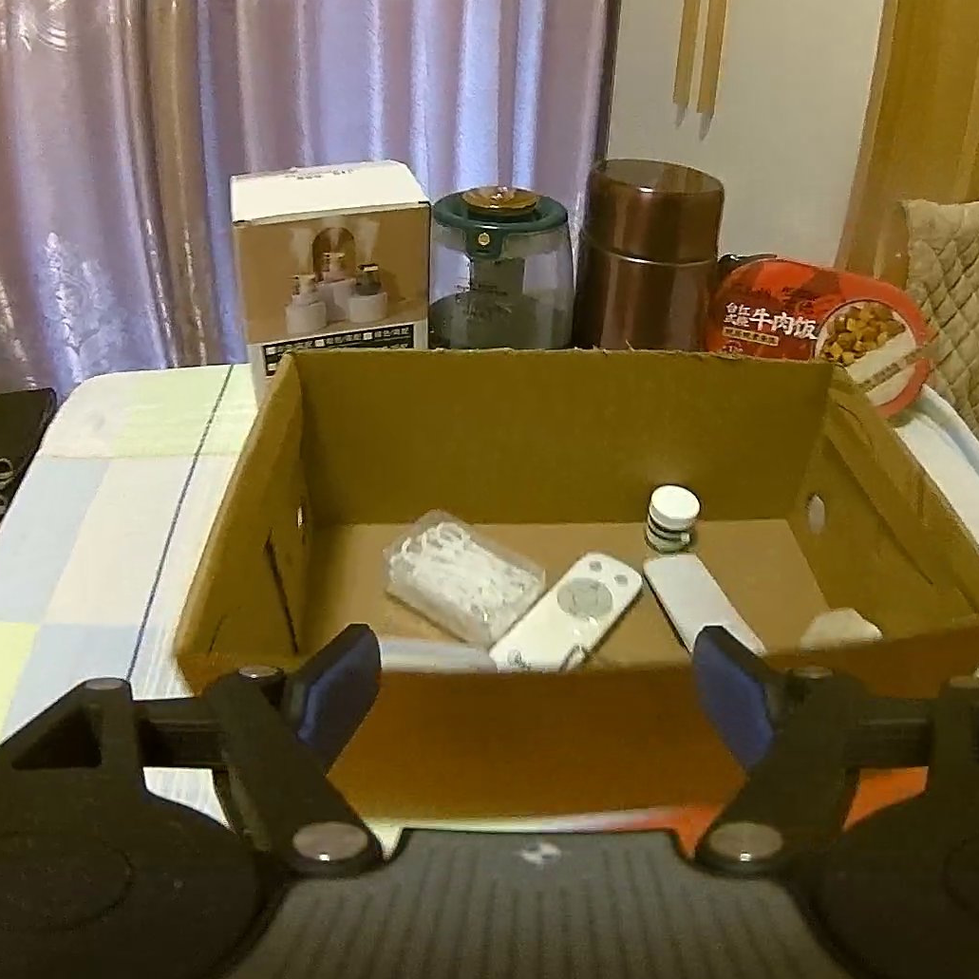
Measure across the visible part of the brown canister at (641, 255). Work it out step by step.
Real span ≈ 10.5 cm
Edge pixels: (580, 250), (715, 262)
Span in pixels = √((715 − 580)² + (262 − 250)²) = 136 px
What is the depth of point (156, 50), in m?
0.968
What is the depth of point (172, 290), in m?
1.273
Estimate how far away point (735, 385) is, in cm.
40.8
